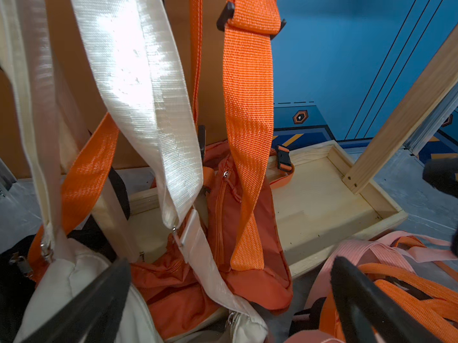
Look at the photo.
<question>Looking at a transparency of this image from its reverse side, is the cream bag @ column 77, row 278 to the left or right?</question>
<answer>right</answer>
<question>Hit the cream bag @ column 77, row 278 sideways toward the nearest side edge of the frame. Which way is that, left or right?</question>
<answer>left</answer>
